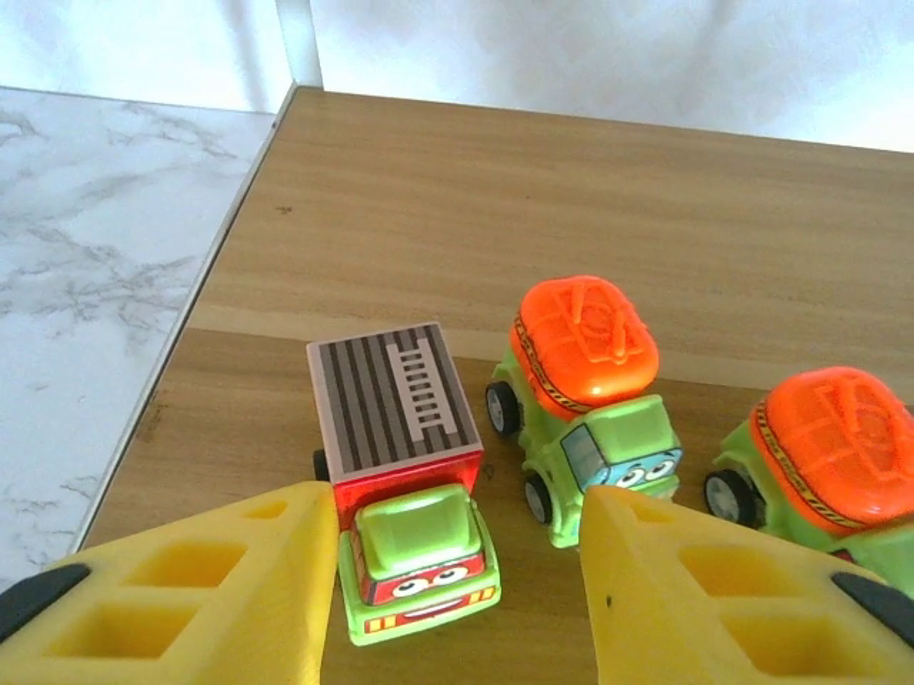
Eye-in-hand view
In the camera view, which way is the orange-topped green truck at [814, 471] from the blocky toy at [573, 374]: left or right? Right.
If the gripper travels 0.9 centimetres the way it's pointing, do its fingertips pass the point level with the blocky toy? Return a boolean. False
